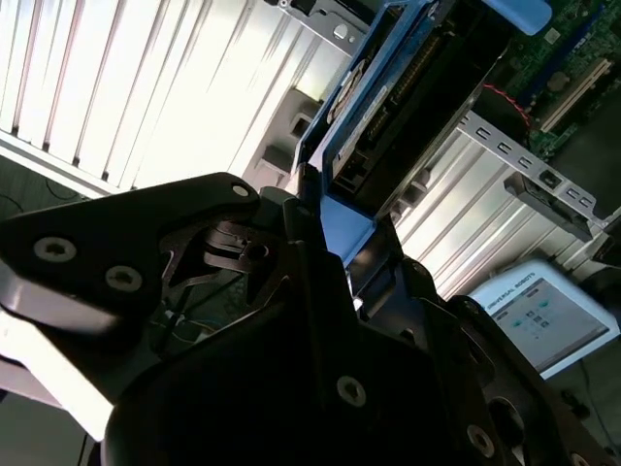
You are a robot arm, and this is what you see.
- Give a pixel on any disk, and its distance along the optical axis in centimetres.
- (x=393, y=108), 13.0 cm
